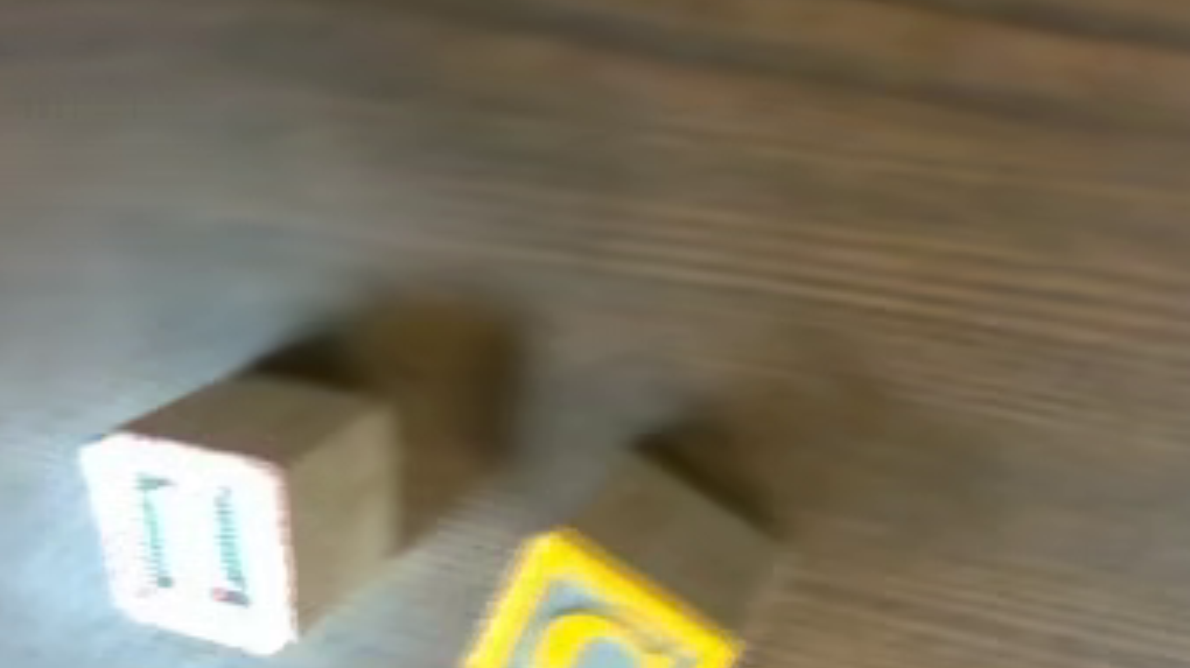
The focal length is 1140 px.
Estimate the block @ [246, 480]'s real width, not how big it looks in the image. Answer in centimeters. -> Around 4.5 cm
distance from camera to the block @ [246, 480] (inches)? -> Around 6.2 in
